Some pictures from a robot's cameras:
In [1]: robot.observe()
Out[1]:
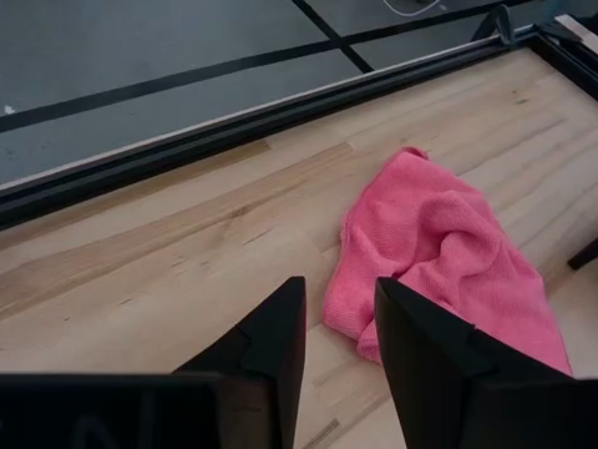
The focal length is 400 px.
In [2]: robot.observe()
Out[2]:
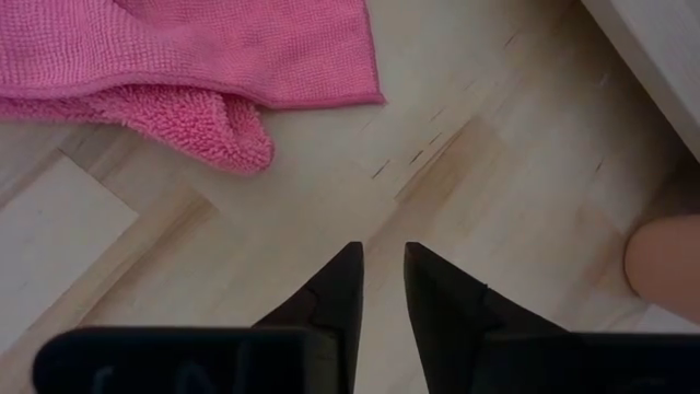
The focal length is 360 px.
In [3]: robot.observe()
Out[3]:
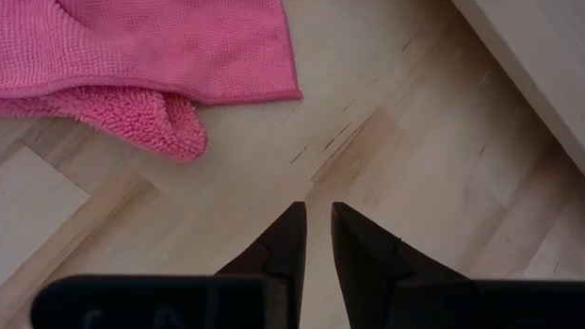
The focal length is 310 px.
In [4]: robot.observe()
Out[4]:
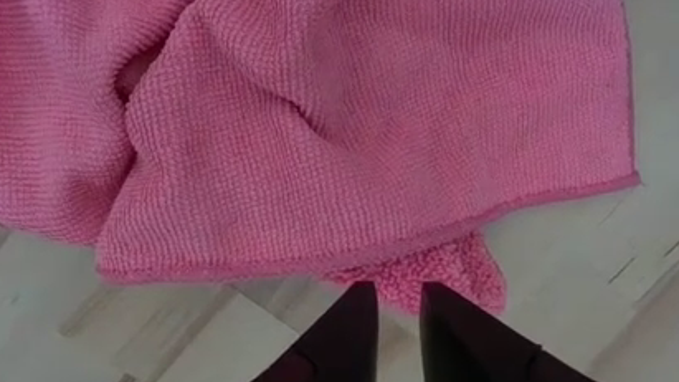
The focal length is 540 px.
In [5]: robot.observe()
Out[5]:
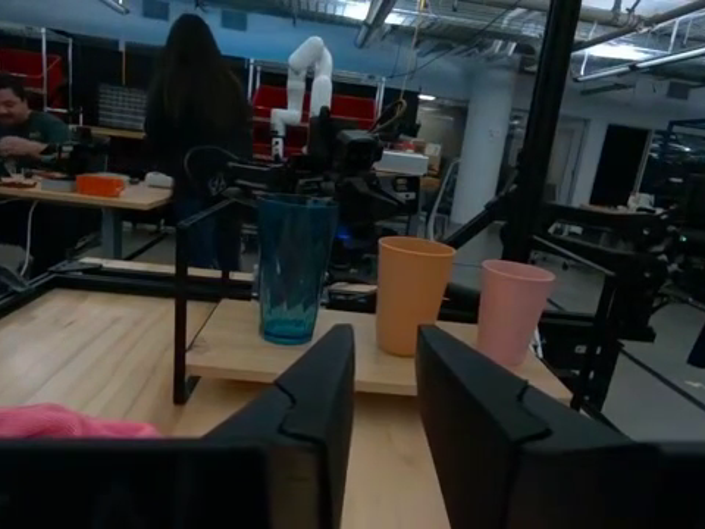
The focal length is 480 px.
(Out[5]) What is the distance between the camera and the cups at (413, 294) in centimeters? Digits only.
50.0

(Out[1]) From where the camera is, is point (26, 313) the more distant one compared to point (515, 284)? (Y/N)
N.

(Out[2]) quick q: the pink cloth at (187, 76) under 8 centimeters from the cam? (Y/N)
N.

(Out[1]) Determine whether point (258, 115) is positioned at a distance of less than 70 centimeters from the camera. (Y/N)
Y.

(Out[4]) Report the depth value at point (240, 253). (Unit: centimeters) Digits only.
16.0

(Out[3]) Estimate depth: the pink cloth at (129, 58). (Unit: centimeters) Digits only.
14.0

